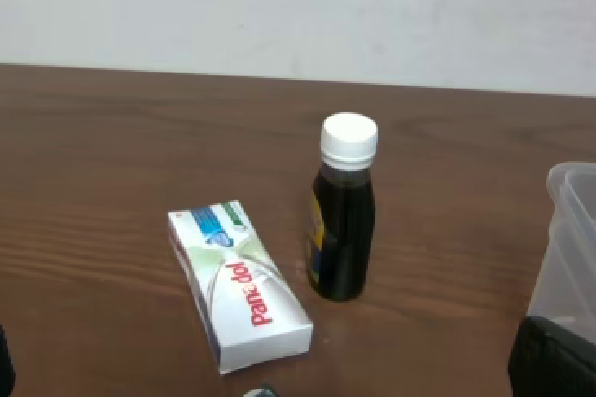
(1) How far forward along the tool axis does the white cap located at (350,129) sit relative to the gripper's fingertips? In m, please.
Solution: 0.185 m or so.
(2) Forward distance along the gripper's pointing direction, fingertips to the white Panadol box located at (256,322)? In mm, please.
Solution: 138 mm.
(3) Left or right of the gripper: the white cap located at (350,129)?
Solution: The answer is right.
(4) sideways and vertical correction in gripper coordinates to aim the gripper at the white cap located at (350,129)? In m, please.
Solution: Move 0.054 m right and 0.035 m down.
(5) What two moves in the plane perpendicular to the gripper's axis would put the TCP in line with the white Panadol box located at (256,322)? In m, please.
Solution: You'd move 0.004 m right and 0.123 m down.
